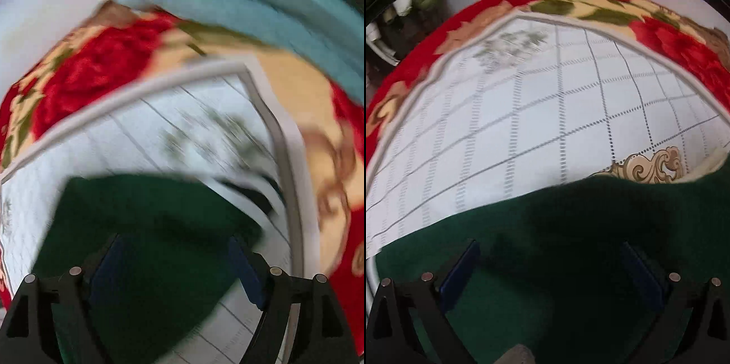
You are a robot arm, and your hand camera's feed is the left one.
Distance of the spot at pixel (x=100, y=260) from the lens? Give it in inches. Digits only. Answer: 2.9
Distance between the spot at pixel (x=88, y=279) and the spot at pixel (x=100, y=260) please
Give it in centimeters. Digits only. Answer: 1.5
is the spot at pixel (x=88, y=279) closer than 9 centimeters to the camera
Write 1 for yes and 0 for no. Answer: 1
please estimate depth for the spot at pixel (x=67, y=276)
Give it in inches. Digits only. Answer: 2.3
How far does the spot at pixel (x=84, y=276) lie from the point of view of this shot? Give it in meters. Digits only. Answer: 0.060
